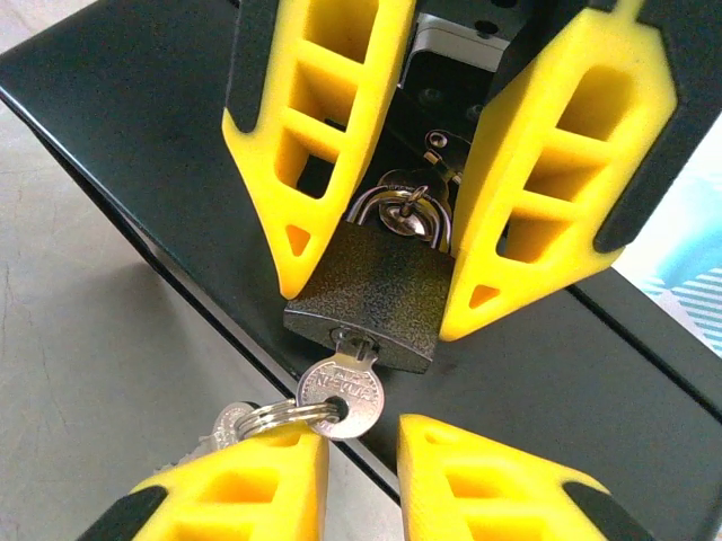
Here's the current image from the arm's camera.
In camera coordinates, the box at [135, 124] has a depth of 120 mm.
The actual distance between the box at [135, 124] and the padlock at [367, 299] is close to 83 mm.
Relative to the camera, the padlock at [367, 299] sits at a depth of 90 mm.
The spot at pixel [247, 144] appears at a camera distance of 78 mm.
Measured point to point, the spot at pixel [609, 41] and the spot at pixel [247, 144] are 58 mm apart.
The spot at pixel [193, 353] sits 270 mm from the camera.
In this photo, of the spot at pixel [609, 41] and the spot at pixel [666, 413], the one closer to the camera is the spot at pixel [609, 41].
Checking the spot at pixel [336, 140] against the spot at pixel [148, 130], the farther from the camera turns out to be the spot at pixel [148, 130].
